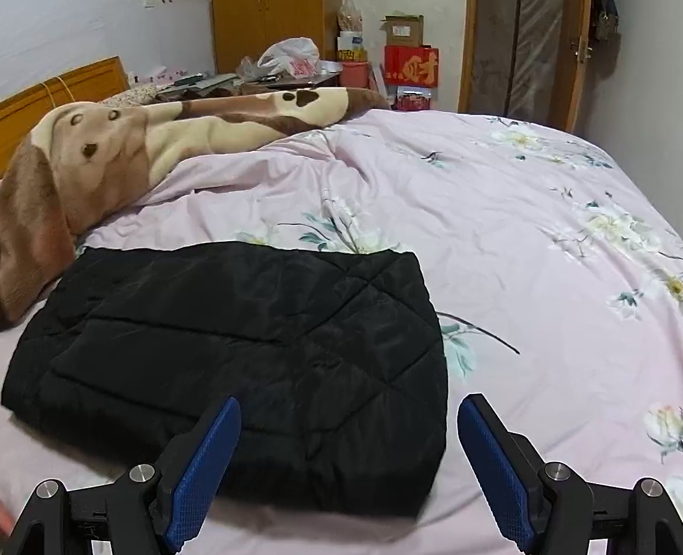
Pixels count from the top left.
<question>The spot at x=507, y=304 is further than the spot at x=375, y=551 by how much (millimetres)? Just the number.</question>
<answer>220</answer>
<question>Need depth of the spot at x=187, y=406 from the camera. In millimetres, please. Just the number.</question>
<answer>242</answer>
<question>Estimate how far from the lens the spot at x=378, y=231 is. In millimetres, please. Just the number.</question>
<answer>578</answer>
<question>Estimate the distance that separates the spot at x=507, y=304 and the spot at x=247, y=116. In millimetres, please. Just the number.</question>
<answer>823</answer>
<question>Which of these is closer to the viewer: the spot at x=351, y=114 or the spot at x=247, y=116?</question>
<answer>spot at x=247, y=116</answer>
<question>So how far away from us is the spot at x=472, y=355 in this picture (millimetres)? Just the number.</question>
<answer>393</answer>
